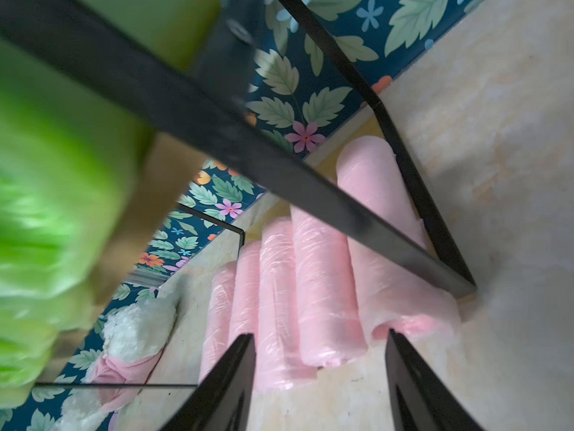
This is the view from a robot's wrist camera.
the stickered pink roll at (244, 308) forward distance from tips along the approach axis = 10cm.
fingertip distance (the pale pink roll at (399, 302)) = 5cm.
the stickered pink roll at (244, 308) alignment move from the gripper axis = 7cm left and 10cm down.
